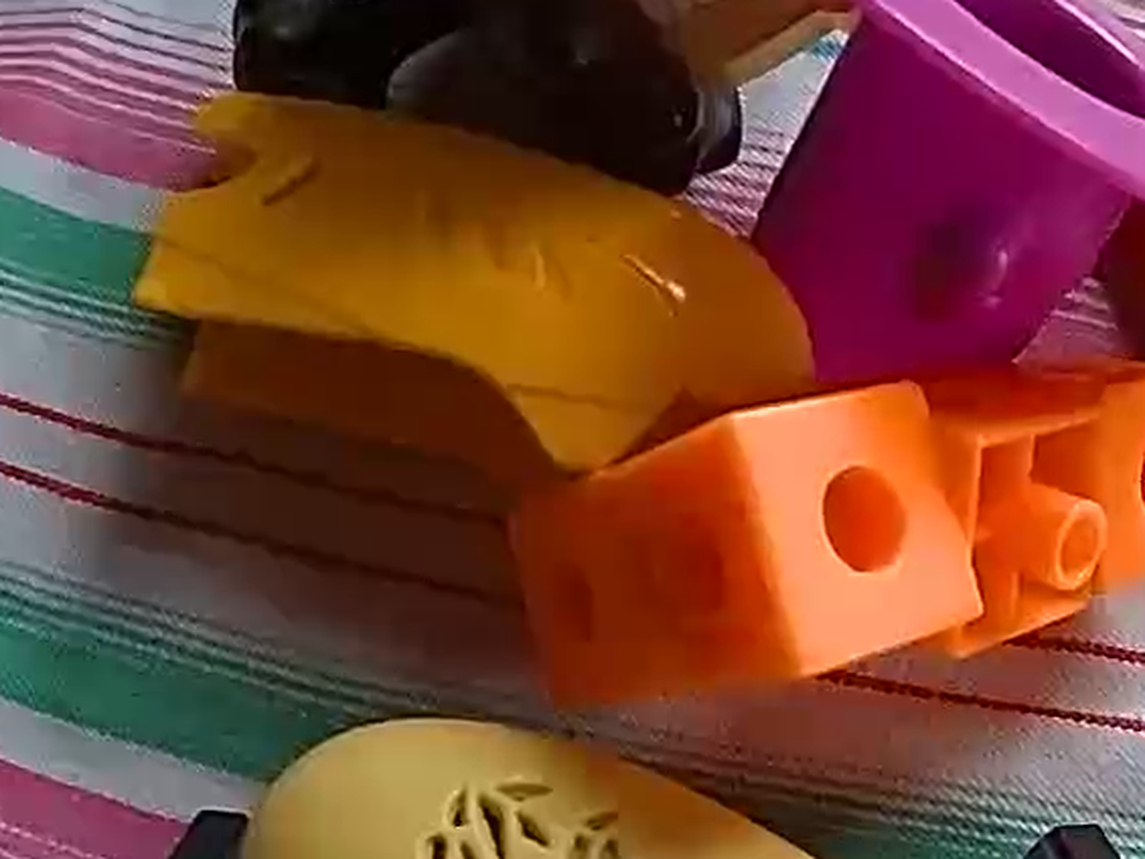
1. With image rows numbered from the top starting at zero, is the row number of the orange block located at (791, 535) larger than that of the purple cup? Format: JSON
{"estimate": "yes"}
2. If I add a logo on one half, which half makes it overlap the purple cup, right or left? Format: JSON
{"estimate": "right"}
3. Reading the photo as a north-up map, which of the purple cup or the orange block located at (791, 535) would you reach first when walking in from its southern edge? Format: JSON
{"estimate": "the orange block"}
